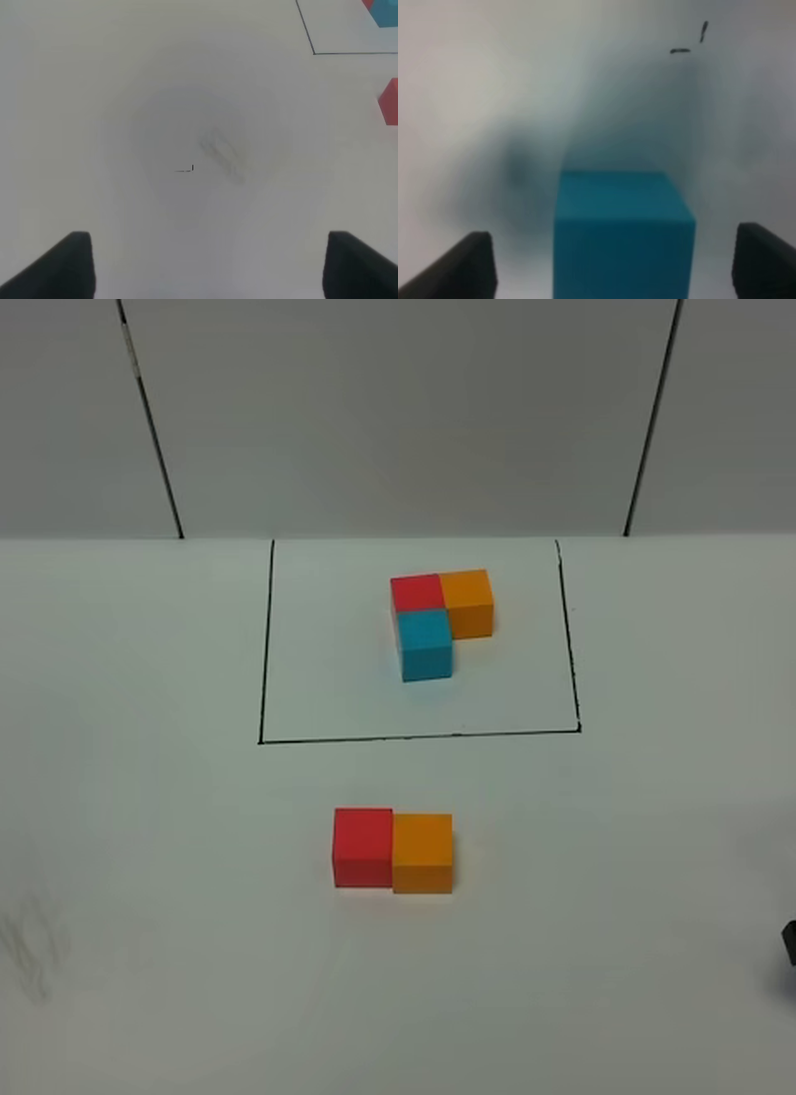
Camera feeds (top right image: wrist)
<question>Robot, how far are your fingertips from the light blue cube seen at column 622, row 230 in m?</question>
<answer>0.016</answer>
